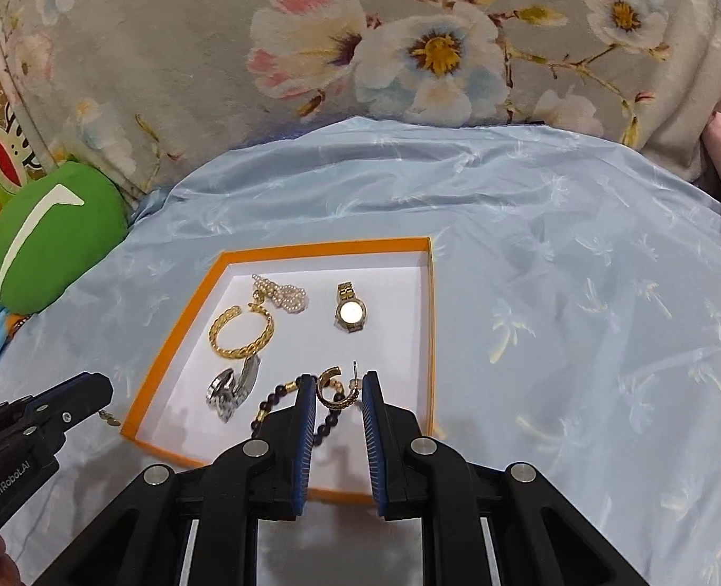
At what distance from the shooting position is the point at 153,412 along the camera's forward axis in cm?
20.4

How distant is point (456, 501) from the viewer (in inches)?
2.28

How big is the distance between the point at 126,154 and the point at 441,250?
579mm

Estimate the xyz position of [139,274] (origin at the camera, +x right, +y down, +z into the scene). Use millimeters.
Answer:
(-307, -29, 381)

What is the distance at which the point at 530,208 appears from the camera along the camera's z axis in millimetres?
318

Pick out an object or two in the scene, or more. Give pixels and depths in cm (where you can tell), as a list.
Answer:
- blue sheet [602,319]: 20.4 cm
- dark bead bracelet [280,399]
- gold watch [350,309]: 25.0 cm
- green cushion [53,235]
- gold chain bracelet [240,332]
- gold hoop earring [334,393]

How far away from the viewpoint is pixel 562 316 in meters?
0.216

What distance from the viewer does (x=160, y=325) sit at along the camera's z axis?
298 mm

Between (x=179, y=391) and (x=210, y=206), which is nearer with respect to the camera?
(x=179, y=391)

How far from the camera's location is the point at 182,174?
503mm

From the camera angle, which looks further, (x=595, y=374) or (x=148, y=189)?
(x=148, y=189)

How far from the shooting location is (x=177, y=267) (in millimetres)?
375

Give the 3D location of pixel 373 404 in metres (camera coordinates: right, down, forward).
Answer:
(0.005, 0.036, 0.101)

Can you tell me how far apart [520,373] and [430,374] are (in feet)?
0.212

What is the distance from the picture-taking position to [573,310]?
0.710 feet

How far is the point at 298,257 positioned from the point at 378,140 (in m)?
0.190

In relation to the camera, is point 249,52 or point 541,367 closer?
point 541,367

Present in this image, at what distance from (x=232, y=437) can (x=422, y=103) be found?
462 millimetres
